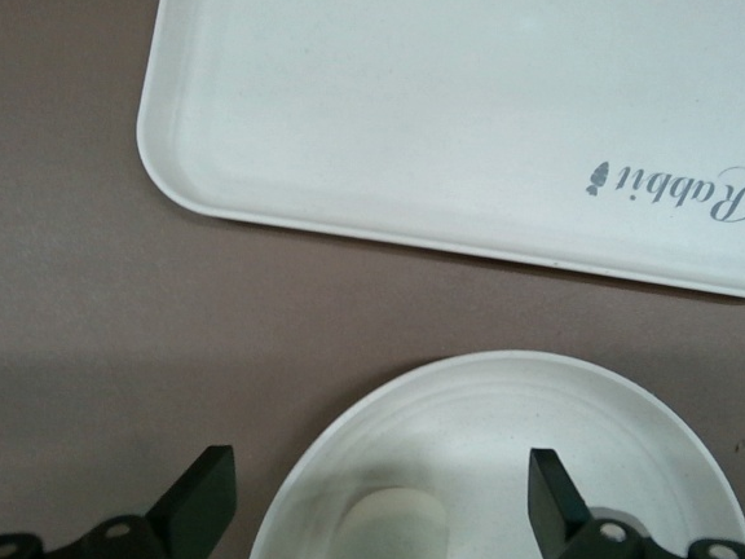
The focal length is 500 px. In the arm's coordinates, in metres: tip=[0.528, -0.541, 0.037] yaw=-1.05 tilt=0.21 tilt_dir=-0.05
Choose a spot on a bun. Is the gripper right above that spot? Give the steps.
Bun: pixel (389, 541)
Where the gripper would land: (377, 457)
Error right in the picture: about 0.004 m
Error up in the picture: about -0.027 m
Picture right, in the arm's axes = (cos(yaw), sin(yaw)) = (cos(-1.05), sin(-1.05)) = (0.498, -0.867)
Picture up, in the arm's axes = (-sin(yaw), cos(yaw)) = (0.867, 0.498)
Move = error right * picture right + error up * picture up = 0.004 * (0.498, -0.867) + (-0.027) * (0.867, 0.498) = (-0.021, -0.017) m
New position = tip + move = (0.528, -0.541) + (-0.021, -0.017) = (0.507, -0.558) m
Distance to move = sqrt((-0.021)^2 + (-0.017)^2) = 0.027 m
Lined up (within 0.02 m)? 0.027 >= 0.02, so no
